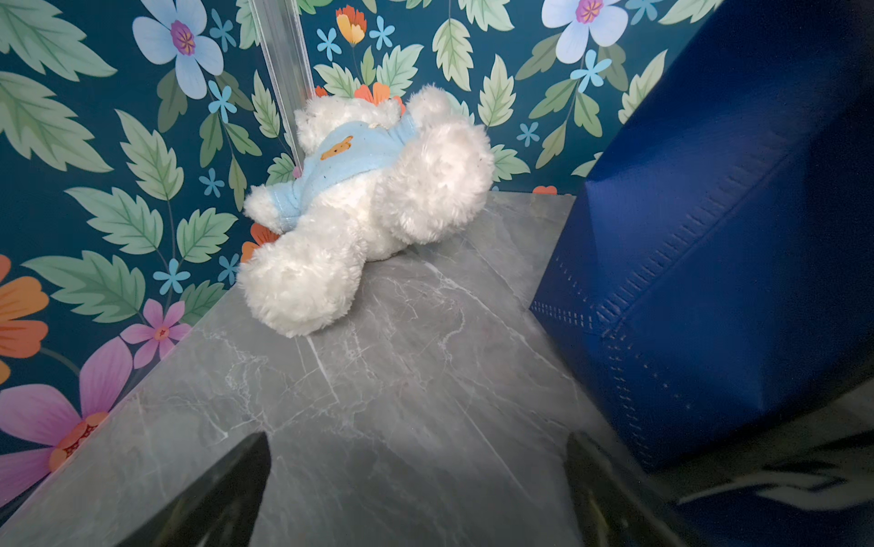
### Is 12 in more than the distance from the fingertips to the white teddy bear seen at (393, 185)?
Yep

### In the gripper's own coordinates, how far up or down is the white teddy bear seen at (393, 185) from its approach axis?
Up: 1.7 in

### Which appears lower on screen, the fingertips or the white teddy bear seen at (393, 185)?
The fingertips

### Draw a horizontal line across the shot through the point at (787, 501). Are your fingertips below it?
Nope

